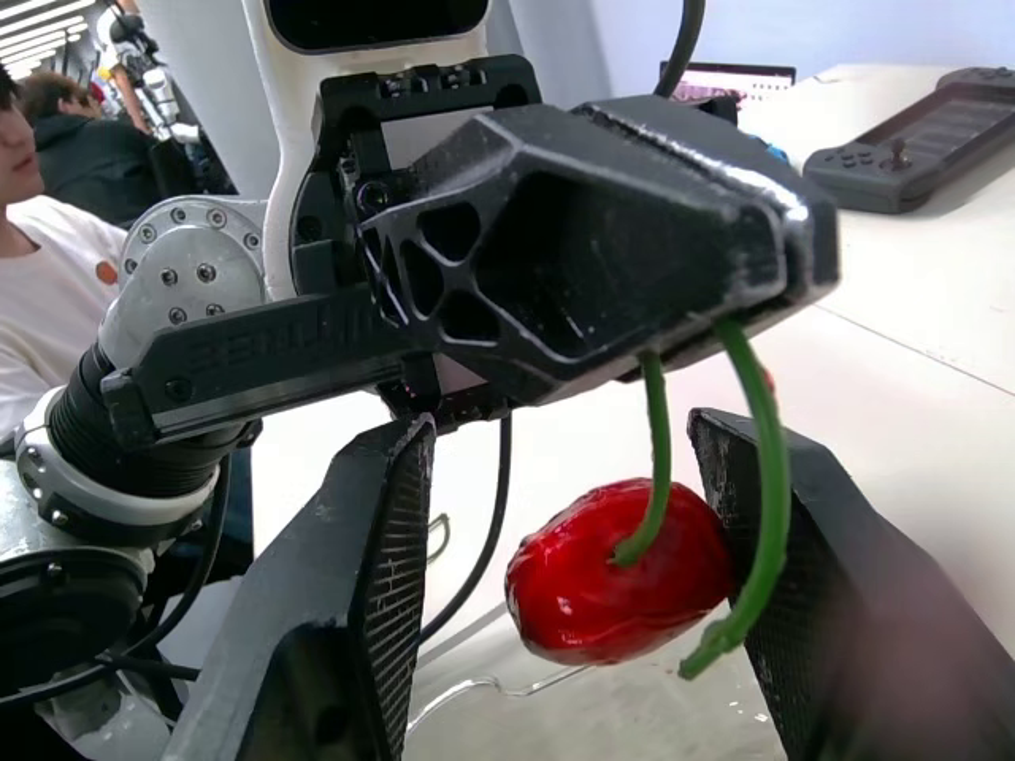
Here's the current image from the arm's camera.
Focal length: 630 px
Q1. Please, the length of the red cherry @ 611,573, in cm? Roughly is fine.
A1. 3 cm

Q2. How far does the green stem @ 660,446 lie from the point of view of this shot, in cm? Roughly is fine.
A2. 8 cm

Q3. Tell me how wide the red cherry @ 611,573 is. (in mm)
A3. 20 mm

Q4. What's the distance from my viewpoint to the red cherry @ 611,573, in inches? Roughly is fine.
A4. 3 in

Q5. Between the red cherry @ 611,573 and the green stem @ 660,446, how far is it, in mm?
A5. 17 mm

